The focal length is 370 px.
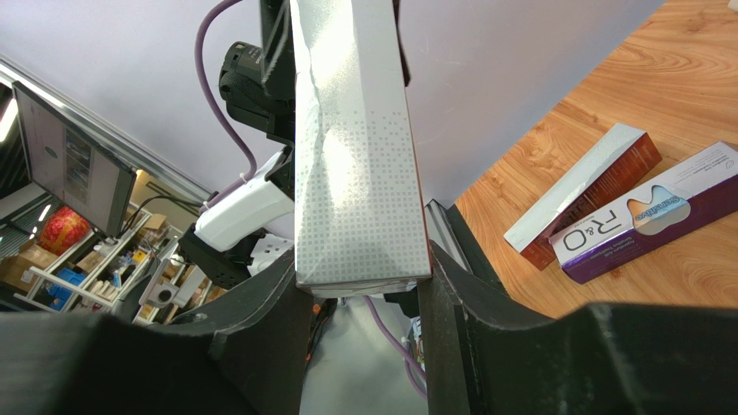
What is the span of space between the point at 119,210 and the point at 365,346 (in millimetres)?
520

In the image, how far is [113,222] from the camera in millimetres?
728

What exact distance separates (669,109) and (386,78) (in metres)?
0.516

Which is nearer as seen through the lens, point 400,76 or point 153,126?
point 400,76

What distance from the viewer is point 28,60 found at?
64.8cm

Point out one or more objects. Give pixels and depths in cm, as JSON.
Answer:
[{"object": "dark monitor", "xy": [65, 164], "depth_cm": 65.3}]

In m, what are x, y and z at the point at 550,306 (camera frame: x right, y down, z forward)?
(0.223, 0.120, 0.442)

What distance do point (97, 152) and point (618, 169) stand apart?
735 mm

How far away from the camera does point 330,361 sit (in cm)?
75.6

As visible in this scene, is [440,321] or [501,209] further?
[501,209]

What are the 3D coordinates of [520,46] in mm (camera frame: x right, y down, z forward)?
(282, -288, 667)

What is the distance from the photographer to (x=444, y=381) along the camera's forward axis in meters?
0.092

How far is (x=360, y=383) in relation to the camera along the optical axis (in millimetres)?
639

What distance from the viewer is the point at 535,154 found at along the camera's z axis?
0.631 metres

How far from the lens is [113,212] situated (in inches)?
27.55

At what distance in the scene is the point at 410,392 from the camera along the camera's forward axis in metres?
0.531

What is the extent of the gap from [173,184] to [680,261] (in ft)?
2.616

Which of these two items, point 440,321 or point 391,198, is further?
point 391,198
